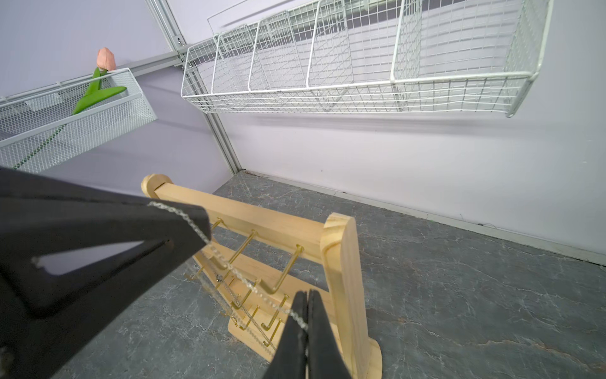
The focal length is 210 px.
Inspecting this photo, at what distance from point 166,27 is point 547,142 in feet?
2.750

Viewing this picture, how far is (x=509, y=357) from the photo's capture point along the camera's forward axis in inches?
10.41

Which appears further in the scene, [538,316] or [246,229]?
[538,316]

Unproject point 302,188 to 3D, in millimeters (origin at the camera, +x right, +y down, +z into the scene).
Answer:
(-4, 11, 629)

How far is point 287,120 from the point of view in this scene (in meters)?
0.562

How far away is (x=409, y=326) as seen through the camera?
313 mm

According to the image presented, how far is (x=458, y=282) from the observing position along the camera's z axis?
0.342m

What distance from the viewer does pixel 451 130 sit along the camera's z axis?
1.169ft

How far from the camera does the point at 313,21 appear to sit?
0.352m

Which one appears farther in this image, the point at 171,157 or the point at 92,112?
the point at 171,157

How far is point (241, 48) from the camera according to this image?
48.8cm

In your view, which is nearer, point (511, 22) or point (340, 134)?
point (511, 22)

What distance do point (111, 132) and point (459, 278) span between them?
2.263 ft

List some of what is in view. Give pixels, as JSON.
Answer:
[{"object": "end hook", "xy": [285, 272]}]

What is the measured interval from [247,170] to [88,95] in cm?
46.0

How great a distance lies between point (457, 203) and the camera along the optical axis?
1.371ft

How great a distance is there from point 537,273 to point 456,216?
136 mm

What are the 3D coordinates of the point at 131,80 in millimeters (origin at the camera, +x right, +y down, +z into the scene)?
(-361, -201, 441)
